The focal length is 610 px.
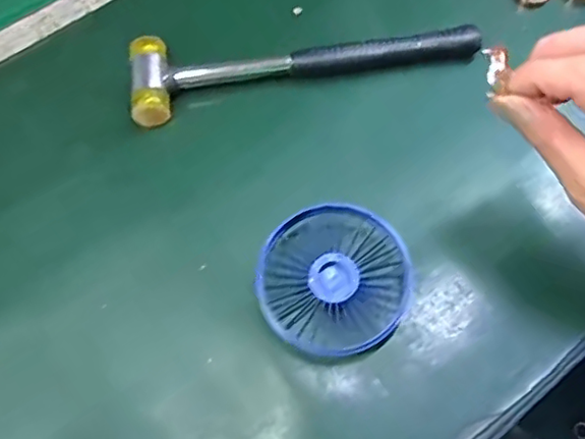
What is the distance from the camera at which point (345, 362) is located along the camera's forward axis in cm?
34.7

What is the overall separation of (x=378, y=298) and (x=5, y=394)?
0.710 feet

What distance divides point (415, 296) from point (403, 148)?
108 mm

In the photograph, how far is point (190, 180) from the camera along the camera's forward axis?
0.415 m

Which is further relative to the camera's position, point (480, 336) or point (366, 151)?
point (366, 151)

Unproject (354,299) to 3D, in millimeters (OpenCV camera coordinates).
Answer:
(36, 47, 354)

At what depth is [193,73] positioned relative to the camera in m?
0.420

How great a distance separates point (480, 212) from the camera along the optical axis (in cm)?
39.0

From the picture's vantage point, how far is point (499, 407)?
1.109ft

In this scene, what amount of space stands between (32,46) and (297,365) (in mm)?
301

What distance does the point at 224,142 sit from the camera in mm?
423

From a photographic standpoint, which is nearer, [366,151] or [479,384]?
[479,384]

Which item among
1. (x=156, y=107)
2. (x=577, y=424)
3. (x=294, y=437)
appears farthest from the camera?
(x=577, y=424)

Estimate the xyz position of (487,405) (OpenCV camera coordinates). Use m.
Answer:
(0.110, 0.105, 0.338)

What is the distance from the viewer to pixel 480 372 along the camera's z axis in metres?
0.346

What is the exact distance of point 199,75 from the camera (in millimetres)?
420

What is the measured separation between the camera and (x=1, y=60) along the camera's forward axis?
1.487 feet

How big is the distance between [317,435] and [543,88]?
8.36 inches

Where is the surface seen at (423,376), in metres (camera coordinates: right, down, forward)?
(0.075, 0.089, 0.343)

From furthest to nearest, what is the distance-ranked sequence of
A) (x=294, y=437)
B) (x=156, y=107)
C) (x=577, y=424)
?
(x=577, y=424), (x=156, y=107), (x=294, y=437)

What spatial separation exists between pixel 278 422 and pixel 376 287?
0.307 ft

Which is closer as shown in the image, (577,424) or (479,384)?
(479,384)

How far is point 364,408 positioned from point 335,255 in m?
0.088
